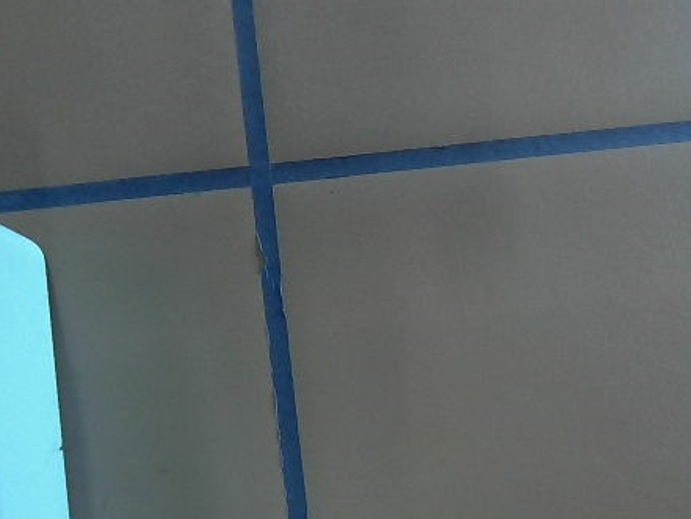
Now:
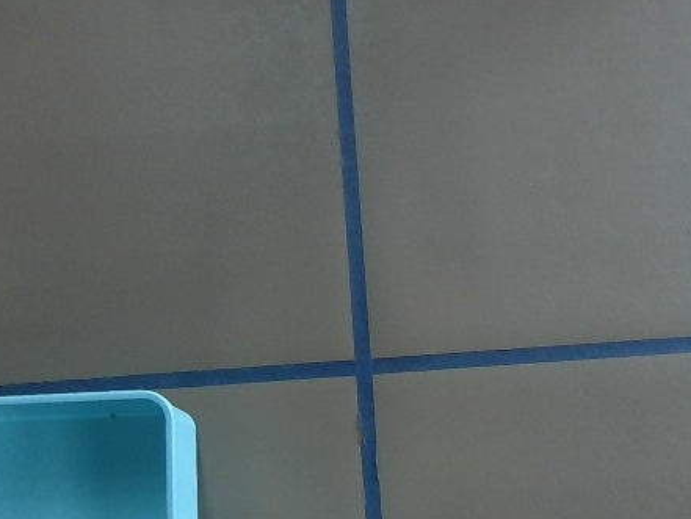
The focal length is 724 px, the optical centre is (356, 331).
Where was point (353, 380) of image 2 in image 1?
[248, 192]
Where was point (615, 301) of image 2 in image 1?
[580, 79]
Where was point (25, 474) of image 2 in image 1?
out of view
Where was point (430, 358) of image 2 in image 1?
[345, 161]
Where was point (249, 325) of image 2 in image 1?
[110, 125]
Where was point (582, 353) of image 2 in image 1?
[538, 148]
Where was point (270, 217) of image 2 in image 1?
out of view
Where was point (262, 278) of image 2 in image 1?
[122, 63]
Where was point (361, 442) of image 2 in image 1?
[261, 271]
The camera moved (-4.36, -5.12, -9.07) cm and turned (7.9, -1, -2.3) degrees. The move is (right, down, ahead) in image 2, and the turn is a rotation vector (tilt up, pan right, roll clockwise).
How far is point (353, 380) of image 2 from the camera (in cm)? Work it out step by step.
Match in image 1: (248, 192)
Lens distortion: small
Without the rotation = (248, 192) rotated by (-7.9, 1, 2.3) degrees = (266, 290)
Shift in y = 290 - 380 = -90 px
Pixels from centre = 290 - 331 = -41 px
Depth = (focal length * move down - pixels from centre * move ahead) / shift = (724 * (-5.12) - (-41) * (-9.07)) / (-90) = (-3706.88 - 371.87) / (-90) = -4078.75 / (-90) = 45.3 cm
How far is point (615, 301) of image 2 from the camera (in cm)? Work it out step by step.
Match in image 1: (580, 79)
Lens distortion: small
Without the rotation = (580, 79) rotated by (-7.9, 1, 2.3) degrees = (593, 194)
Shift in y = 194 - 301 = -107 px
Pixels from centre = 194 - 331 = -137 px
Depth = (focal length * move down - pixels from centre * move ahead) / shift = (724 * (-5.12) - (-137) * (-9.07)) / (-107) = (-3706.88 - 1242.59) / (-107) = -4949.47 / (-107) = 46.3 cm
